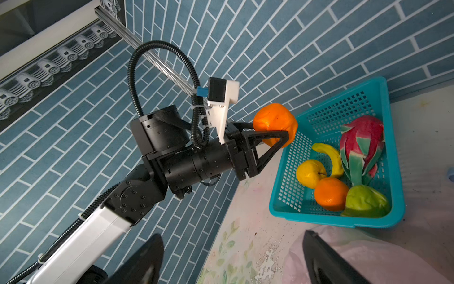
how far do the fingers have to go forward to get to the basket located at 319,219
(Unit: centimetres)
16.0 cm
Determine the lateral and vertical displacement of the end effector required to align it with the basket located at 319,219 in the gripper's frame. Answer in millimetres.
right: 178 mm, down: 171 mm
